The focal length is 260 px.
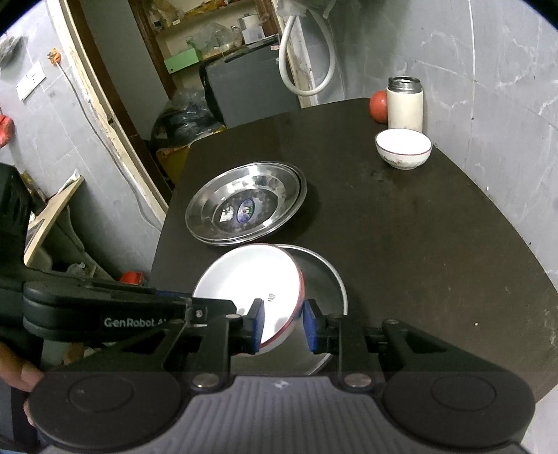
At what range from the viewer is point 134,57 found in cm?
136.9

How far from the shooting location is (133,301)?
10.1 centimetres

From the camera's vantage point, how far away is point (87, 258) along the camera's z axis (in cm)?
97.6

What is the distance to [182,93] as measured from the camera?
1602mm

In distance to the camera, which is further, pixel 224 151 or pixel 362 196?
pixel 224 151

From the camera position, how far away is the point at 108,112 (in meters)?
0.72

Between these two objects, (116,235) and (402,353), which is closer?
(402,353)

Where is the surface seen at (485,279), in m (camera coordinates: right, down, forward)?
(0.209, 0.043, 0.203)

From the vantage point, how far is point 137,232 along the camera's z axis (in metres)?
1.09

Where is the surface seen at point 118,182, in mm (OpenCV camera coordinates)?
(-678, -232, 894)

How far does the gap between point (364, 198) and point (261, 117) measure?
103.7 cm

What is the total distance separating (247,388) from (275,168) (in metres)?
0.34

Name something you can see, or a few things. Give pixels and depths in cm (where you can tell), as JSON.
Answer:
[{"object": "steel bowl", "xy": [324, 276]}, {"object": "flask", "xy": [405, 103], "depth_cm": 35.2}, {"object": "number stacked", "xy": [244, 206], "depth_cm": 36.0}]

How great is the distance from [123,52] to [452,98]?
85.38 inches

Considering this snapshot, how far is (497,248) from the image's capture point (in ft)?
0.72

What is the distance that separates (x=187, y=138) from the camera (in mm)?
1608

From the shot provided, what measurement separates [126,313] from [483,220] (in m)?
0.36

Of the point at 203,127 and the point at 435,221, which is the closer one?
the point at 435,221
